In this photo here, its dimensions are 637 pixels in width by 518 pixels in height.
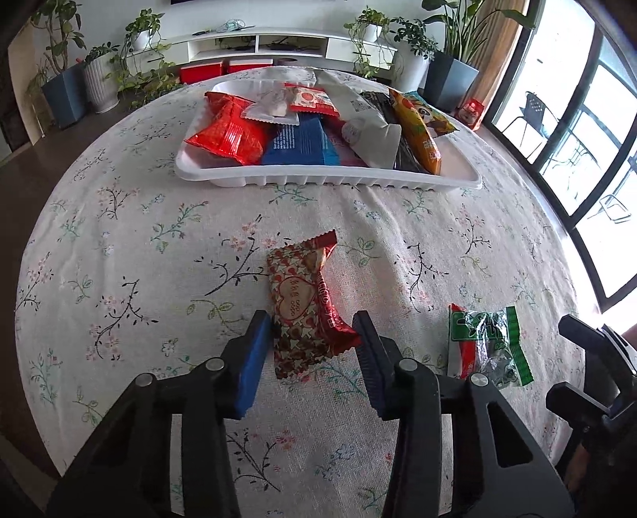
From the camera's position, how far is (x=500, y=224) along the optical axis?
211 mm

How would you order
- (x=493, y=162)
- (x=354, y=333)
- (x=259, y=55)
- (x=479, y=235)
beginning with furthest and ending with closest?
(x=259, y=55)
(x=493, y=162)
(x=479, y=235)
(x=354, y=333)

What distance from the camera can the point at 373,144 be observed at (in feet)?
0.574

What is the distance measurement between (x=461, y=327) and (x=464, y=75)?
228.8 cm

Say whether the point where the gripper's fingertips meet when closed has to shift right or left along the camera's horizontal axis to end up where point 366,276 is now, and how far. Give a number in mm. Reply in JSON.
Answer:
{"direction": "right", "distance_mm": 35}

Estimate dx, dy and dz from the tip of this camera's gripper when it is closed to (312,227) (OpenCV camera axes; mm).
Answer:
(2, -54, 37)

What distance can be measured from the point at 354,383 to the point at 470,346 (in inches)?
2.88

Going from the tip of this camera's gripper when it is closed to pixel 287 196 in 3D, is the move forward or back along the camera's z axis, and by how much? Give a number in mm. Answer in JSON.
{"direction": "forward", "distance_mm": 51}

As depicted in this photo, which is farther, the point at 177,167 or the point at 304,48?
the point at 304,48

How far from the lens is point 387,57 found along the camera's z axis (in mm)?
1340

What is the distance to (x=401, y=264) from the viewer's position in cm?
15.7

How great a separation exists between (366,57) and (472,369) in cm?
196.0

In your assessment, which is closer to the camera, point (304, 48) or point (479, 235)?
point (479, 235)

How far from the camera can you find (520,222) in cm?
22.4

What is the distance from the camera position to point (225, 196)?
6.84 inches

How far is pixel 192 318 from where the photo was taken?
0.404 feet

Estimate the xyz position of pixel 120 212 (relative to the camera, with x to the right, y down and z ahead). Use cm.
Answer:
(-15.4, -3.5, 15.4)

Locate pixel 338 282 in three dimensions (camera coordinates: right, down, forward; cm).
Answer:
(1.7, 1.6, 14.7)

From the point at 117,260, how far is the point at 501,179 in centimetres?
45.5

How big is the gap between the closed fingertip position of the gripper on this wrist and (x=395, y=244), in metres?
0.080

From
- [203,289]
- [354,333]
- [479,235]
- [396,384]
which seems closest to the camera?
[396,384]

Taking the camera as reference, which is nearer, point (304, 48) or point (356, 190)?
point (356, 190)

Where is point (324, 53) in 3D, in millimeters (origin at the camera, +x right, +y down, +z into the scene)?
(101, -1455, 1331)

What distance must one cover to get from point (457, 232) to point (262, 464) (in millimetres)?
222

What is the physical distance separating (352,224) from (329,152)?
0.062 meters

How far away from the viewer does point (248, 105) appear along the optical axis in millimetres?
188

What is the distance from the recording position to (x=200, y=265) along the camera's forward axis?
14.1cm
